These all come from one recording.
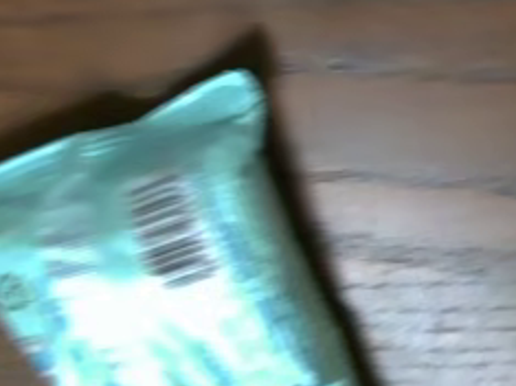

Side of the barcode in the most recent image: left.
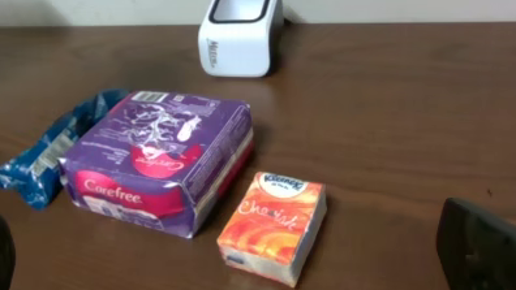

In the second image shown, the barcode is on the left.
